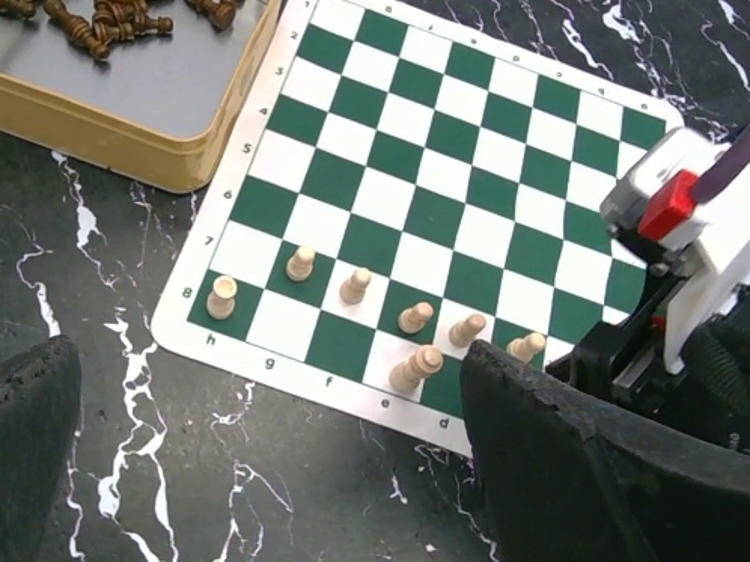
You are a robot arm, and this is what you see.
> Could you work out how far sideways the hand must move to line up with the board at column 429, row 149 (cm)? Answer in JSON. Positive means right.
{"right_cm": 11.1}
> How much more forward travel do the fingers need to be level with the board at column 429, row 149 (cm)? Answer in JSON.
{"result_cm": 28.8}
